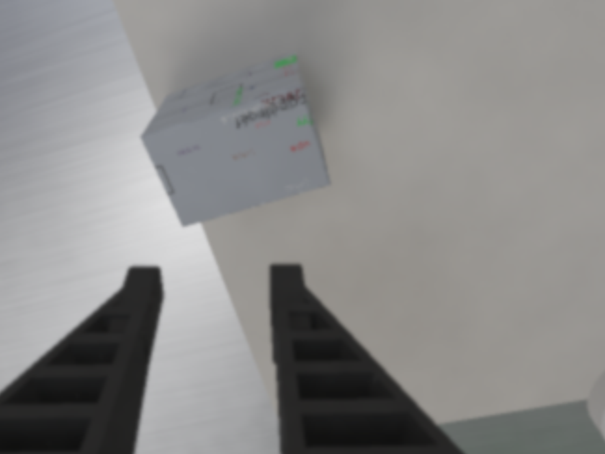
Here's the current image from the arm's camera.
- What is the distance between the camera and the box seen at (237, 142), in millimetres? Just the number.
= 203
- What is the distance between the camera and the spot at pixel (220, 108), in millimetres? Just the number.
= 199
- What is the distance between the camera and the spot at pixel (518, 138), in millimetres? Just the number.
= 275
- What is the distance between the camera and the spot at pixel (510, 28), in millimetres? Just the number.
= 248
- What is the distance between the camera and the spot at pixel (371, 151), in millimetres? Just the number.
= 274
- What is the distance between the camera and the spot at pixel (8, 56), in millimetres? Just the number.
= 240
